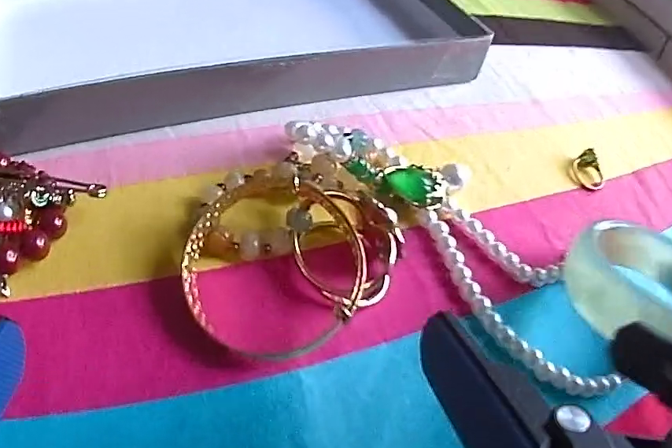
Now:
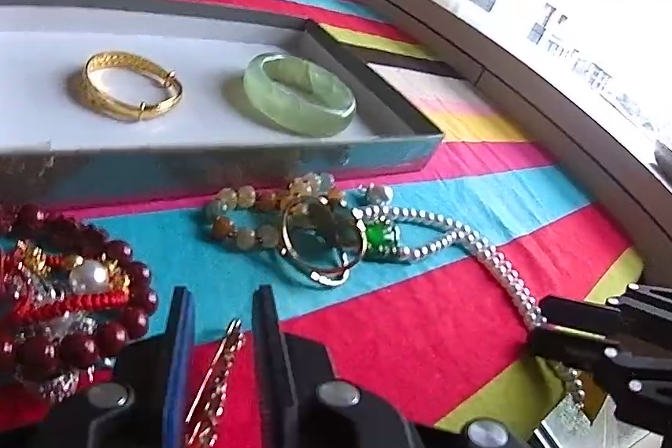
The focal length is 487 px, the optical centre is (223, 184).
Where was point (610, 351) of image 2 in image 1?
moved
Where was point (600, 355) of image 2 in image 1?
moved
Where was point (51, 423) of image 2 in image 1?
on the gripper
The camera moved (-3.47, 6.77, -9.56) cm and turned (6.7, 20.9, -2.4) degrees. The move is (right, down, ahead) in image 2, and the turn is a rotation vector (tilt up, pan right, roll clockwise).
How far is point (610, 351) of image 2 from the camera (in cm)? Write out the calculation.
Same point in image 1: it moved, so can't triangulate
Estimated depth ≈ 17.4 cm
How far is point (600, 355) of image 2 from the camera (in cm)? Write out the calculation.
Same point in image 1: it moved, so can't triangulate
Estimated depth ≈ 17.7 cm
